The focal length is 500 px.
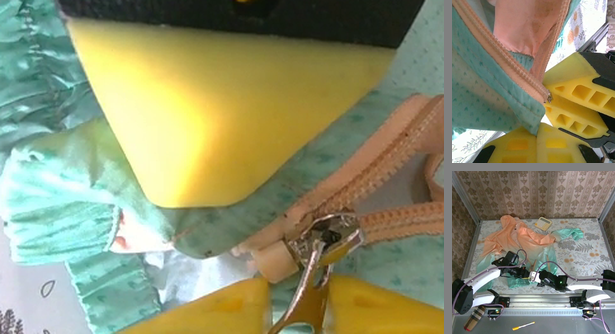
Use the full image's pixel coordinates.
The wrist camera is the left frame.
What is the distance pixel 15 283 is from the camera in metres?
0.166

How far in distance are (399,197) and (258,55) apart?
0.545 ft

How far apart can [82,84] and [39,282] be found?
65mm

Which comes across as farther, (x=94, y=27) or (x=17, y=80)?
(x=17, y=80)

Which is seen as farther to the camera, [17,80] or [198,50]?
[17,80]

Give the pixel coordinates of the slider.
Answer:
(320, 234)

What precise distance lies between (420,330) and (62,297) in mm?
126

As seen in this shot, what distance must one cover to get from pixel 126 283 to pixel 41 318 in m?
0.027

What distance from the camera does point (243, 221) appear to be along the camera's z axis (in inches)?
4.23

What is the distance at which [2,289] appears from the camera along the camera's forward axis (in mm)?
164

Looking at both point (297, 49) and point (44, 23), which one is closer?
point (297, 49)

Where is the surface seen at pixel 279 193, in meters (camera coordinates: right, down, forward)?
(0.013, 0.006, 0.109)

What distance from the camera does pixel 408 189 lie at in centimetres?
20.6

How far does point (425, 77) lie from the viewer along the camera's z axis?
214mm

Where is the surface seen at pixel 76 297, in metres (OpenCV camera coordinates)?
(-0.045, 0.041, 0.169)

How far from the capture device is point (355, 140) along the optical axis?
0.114 metres

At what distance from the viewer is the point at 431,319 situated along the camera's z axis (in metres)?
0.071

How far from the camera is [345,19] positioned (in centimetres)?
5.2
